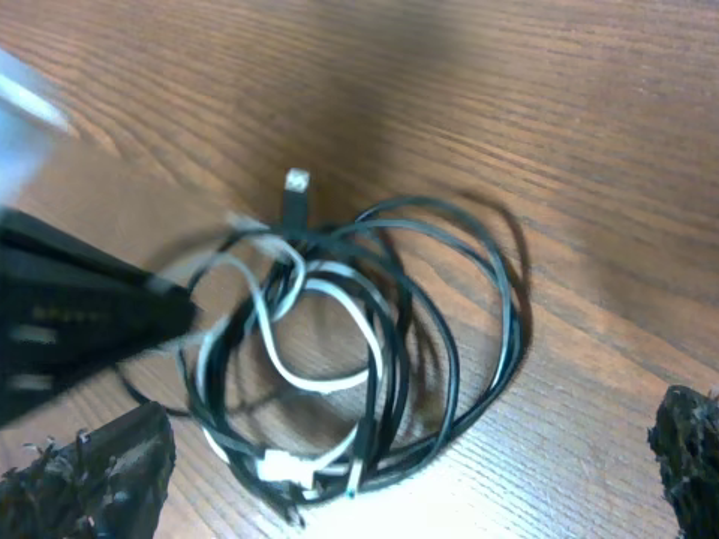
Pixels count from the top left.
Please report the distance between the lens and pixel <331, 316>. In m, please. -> Roughly 0.283 meters.
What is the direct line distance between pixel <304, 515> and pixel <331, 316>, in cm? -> Roughly 10.9 centimeters.
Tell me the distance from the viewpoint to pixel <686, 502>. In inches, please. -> Roughly 3.2 inches.
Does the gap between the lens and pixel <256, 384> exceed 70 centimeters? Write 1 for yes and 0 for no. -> 0
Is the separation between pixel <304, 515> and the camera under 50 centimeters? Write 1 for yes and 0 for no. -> 1
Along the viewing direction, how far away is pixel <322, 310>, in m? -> Roughly 0.286 meters.
